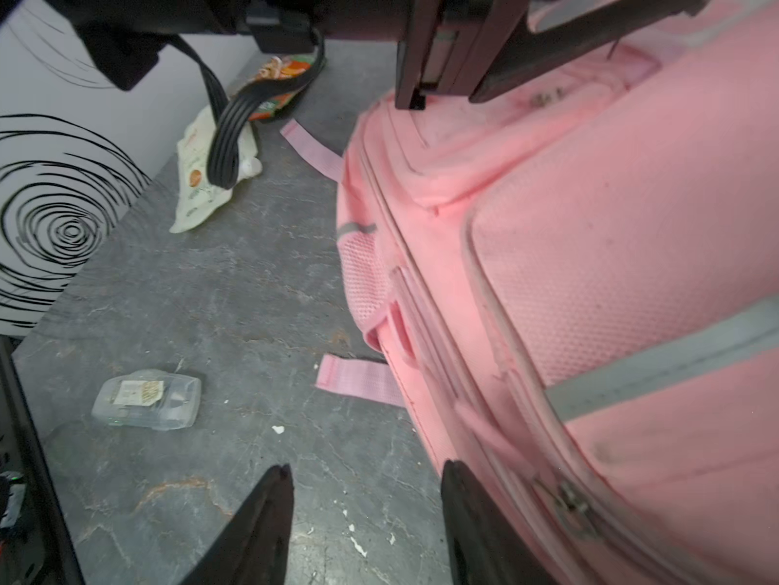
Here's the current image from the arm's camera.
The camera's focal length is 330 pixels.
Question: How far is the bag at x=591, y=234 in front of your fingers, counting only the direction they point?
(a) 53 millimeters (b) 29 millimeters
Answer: a

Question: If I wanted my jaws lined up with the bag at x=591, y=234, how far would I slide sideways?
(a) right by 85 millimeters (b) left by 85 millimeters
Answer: a

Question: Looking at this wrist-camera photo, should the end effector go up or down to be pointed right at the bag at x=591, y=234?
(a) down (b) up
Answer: b

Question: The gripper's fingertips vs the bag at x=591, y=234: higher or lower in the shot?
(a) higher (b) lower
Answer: b

